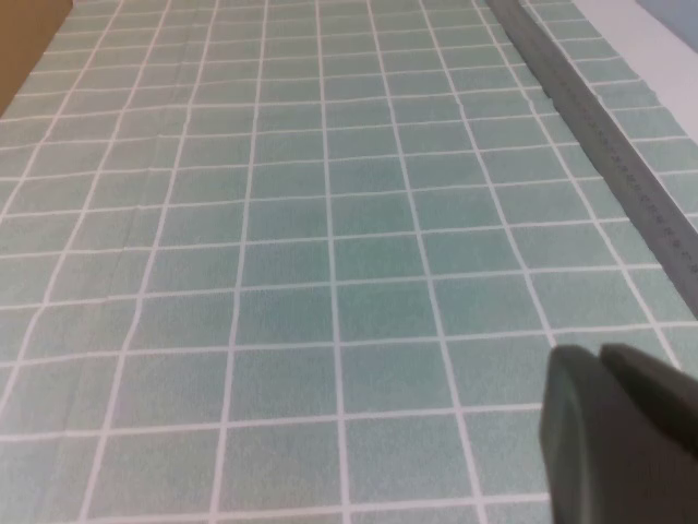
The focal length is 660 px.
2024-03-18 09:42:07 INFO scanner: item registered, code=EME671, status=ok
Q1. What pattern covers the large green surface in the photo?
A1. It has a grid of pale lines forming checks.

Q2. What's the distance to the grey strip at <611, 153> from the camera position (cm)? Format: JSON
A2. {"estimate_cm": 42.3}

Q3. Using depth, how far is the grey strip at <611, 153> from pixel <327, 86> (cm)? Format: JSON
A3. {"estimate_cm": 21.4}

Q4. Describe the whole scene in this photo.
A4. A pale green surface with a grid of whitish lines fills most of the view. A dark grey strip runs down the right side, with a brown edge at the upper left. A dark, blurry part, probably the gripper, shows at the lower right.

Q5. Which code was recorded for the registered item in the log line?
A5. The recorded code was EME671.

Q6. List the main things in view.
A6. Green checked surface, grey strip, brown edge, dark gripper part

